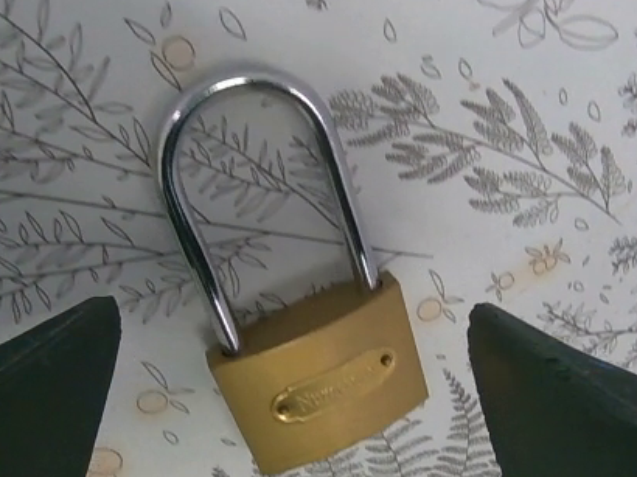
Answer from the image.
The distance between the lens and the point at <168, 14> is 0.14m.
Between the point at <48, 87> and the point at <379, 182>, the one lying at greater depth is the point at <379, 182>.
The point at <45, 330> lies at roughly 0.12m from the camera.
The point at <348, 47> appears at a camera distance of 0.15m.
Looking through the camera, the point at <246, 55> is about 0.14m away.
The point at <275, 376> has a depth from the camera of 0.16m.
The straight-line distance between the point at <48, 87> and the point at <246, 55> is 0.05m.
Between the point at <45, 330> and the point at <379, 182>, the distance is 0.09m.
